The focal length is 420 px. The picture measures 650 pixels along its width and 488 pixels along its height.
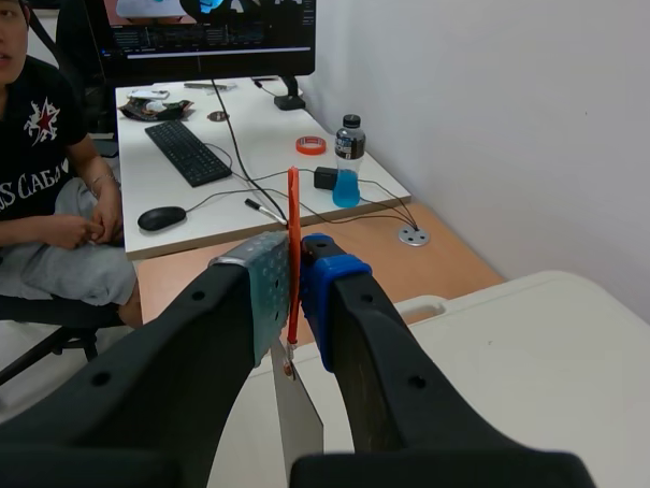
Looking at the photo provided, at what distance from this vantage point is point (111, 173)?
1.10 meters

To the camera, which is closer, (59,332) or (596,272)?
(596,272)

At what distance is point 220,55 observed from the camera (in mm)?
1179

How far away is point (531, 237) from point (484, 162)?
17.8 centimetres

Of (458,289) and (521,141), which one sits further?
(458,289)

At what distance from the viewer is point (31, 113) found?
3.141 feet

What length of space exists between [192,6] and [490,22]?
761 mm

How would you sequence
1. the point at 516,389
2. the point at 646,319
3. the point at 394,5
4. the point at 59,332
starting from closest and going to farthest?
the point at 516,389 → the point at 646,319 → the point at 394,5 → the point at 59,332

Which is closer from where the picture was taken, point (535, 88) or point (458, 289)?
point (535, 88)

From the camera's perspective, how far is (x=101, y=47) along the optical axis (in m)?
1.08

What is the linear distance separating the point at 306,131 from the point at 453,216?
0.59m

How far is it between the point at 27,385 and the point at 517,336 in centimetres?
157.7

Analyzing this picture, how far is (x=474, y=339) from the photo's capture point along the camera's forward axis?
46.9cm

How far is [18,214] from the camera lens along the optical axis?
1.01 metres

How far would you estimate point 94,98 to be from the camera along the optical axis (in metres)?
2.04

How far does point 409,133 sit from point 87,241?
823mm

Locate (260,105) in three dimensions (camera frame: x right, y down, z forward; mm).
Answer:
(-228, -491, 1491)

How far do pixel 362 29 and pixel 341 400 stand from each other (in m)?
1.05

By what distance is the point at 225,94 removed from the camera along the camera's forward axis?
1559mm

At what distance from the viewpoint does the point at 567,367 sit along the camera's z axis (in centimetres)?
44.7

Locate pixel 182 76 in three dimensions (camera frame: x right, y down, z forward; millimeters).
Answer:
(-403, -471, 1182)

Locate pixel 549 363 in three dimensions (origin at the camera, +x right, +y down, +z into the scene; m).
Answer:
(0.244, 0.130, 0.448)

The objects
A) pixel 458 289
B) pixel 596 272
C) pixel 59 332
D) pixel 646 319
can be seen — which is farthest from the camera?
pixel 59 332
